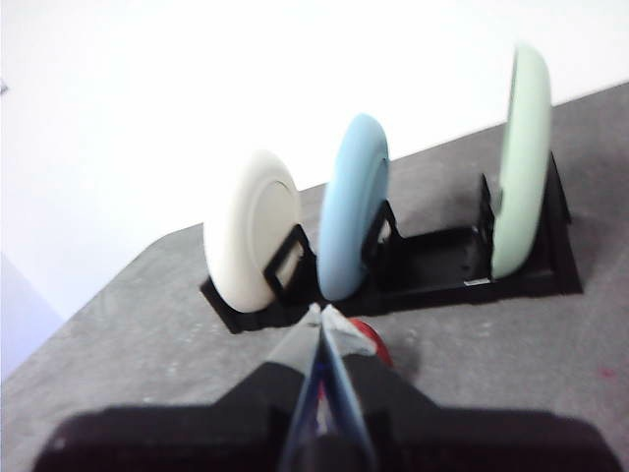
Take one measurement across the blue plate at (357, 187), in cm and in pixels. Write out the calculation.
True size ≈ 17.6 cm
Opposite edges: (327, 298), (375, 121)
Size in the image = √((375 − 327)² + (298 − 121)²) = 183 px
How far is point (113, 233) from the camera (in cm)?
113.2
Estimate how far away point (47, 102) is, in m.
0.976
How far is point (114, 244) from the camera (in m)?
1.149
